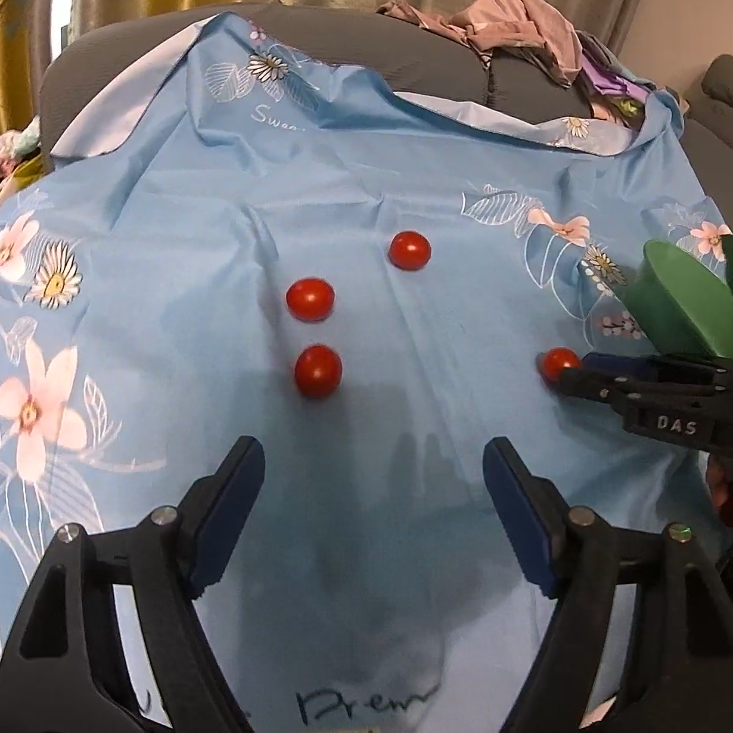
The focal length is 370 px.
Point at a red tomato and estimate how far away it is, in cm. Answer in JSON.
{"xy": [317, 365], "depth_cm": 18.7}
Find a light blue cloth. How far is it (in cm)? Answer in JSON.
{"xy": [118, 320], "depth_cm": 19.2}
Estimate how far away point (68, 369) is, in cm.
16.0
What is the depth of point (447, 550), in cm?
15.3
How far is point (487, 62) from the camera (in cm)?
49.6
